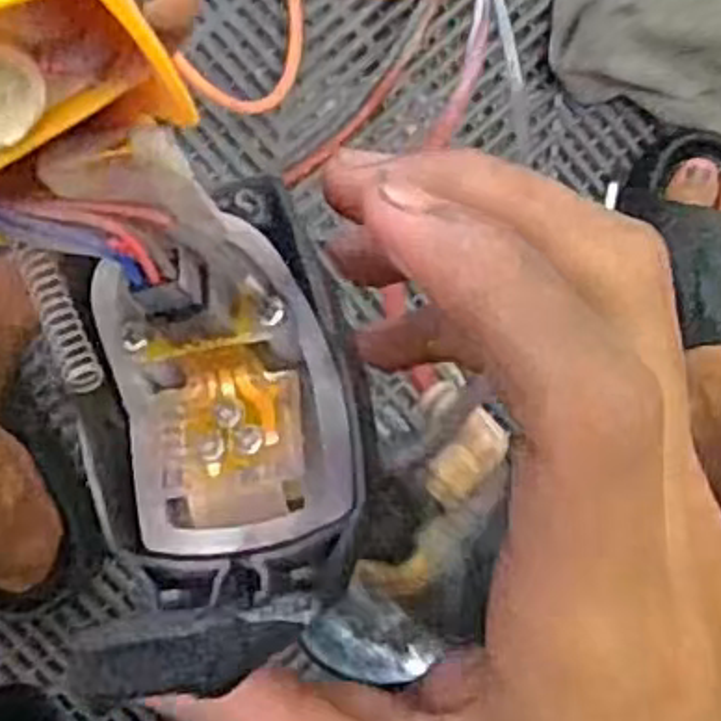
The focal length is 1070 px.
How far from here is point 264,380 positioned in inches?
6.75

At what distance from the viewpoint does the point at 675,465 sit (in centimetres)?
17.1

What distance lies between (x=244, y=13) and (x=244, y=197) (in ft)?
2.004

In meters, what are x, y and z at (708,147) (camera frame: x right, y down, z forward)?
(0.248, -0.152, 0.736)

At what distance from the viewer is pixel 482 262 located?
14.2 centimetres

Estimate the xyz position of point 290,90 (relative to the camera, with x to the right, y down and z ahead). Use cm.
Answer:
(-4.8, -19.1, 73.5)

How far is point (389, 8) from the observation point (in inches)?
28.94

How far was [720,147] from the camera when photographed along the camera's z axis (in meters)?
0.740

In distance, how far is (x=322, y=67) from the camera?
73.9 centimetres

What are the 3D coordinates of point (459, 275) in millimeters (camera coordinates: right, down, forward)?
(13, -12, 142)

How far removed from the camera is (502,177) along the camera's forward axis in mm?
168

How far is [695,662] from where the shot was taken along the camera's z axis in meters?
0.172

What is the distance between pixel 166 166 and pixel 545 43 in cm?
65.5

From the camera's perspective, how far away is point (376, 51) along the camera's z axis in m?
0.741
